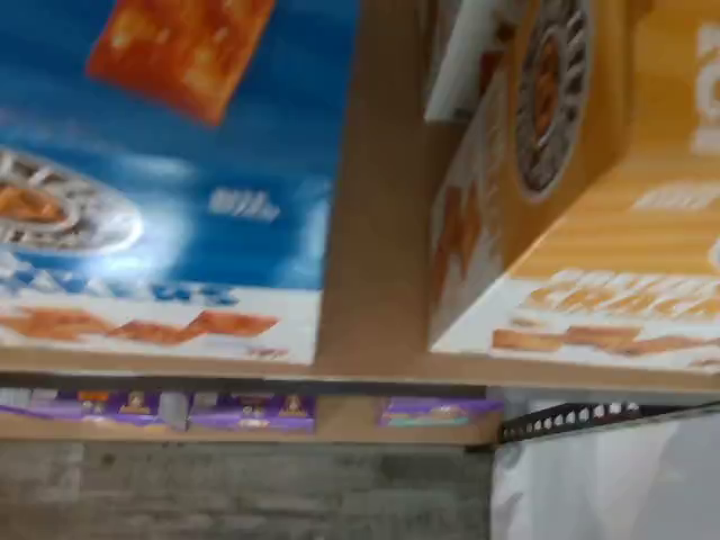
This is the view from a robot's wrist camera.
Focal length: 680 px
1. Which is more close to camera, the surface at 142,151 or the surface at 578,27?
surface at 142,151
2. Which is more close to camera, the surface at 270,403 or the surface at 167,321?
surface at 167,321
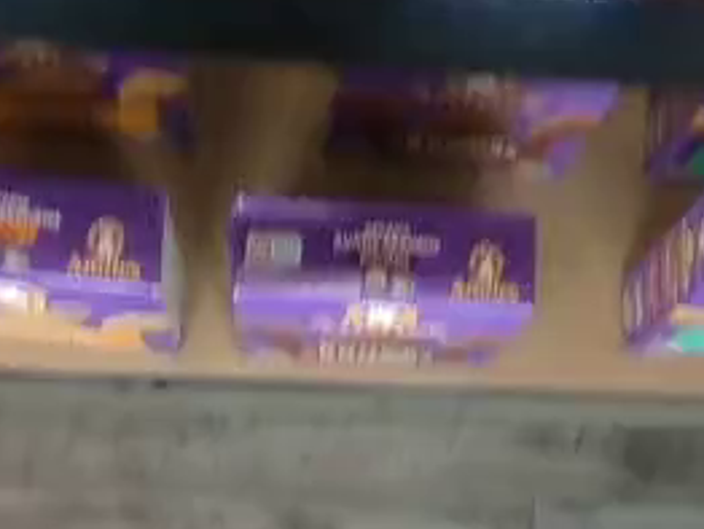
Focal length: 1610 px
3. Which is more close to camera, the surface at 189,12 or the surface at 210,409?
surface at 189,12
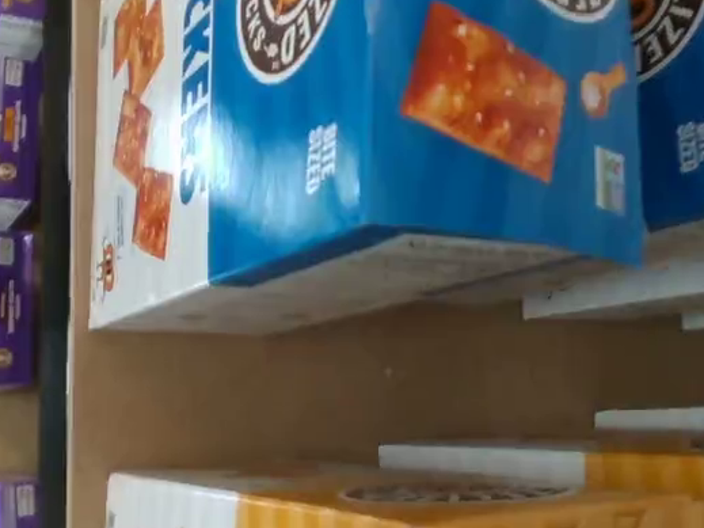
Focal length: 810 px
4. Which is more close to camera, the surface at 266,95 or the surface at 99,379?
surface at 266,95
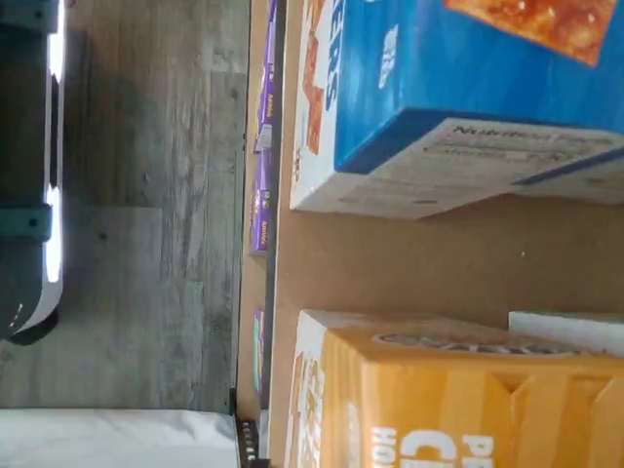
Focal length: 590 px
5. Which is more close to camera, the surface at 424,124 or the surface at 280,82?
surface at 424,124
